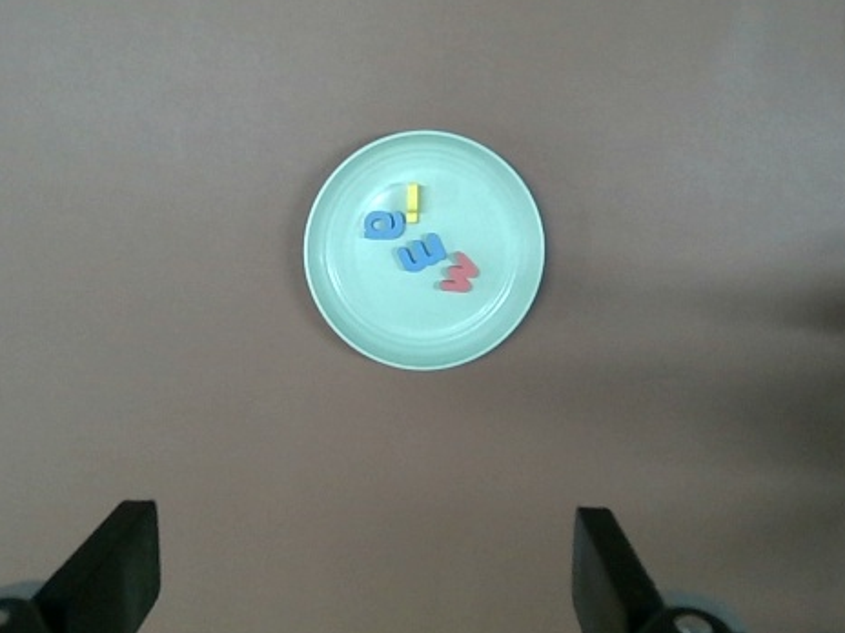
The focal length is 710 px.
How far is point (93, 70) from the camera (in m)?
0.582
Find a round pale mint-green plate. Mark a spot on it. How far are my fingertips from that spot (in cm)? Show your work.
Where the fingertips would meet: pixel (367, 541), depth ~ 16.4 cm
Round pale mint-green plate: pixel (388, 311), depth ~ 61.2 cm
Forward = object depth - fingertip depth = 61.2 - 16.4 = 44.8 cm
Right of the fingertips ~ -1.0 cm
Down from the fingertips ~ -3.0 cm
Straight-line distance = sqrt(forward**2 + right**2 + down**2) = sqrt(44.8**2 + (-1.0)**2 + (-3.0)**2) = 44.9 cm
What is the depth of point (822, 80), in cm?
60.5
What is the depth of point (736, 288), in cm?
62.7
